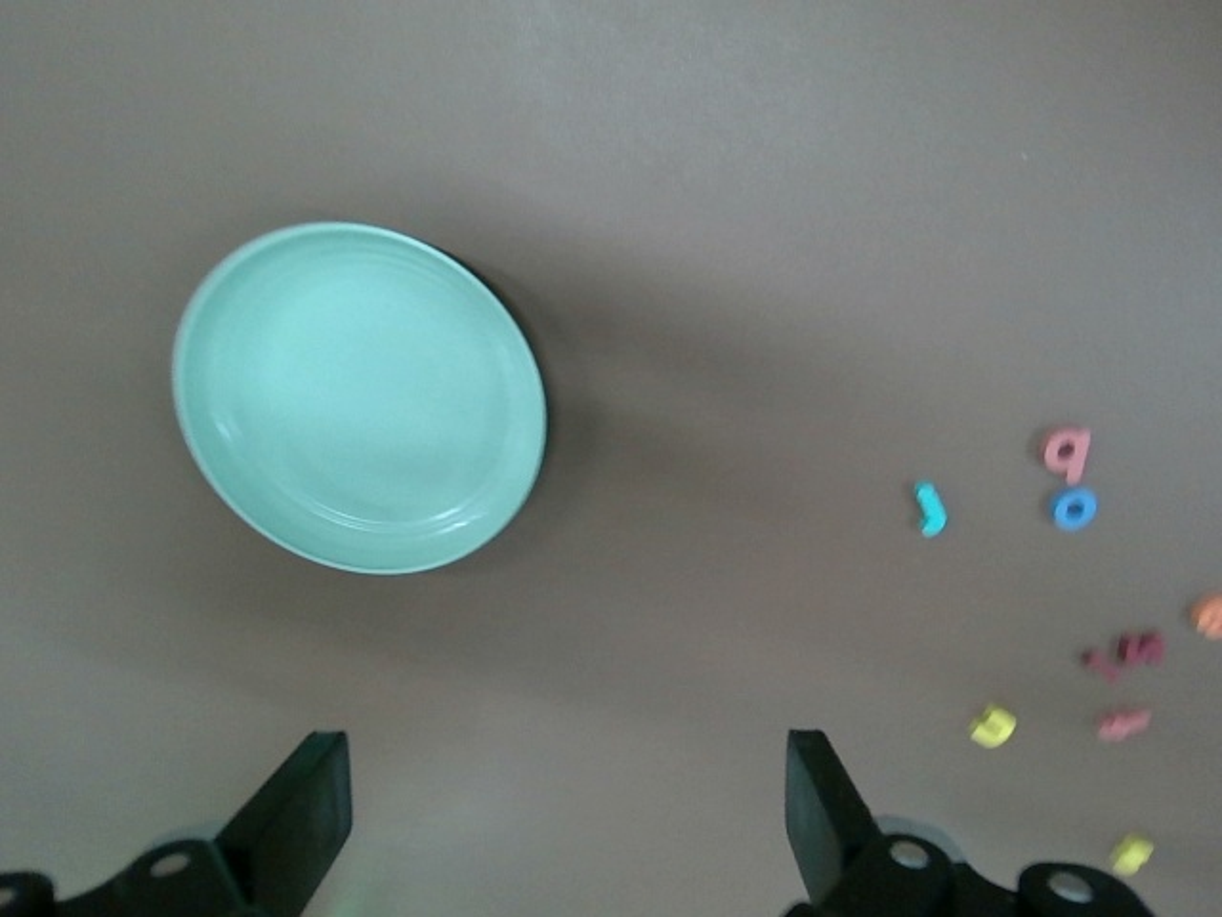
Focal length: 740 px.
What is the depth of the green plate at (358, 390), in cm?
39.3
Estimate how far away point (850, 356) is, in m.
0.411
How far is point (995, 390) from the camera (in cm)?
41.9
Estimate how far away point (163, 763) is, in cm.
52.2
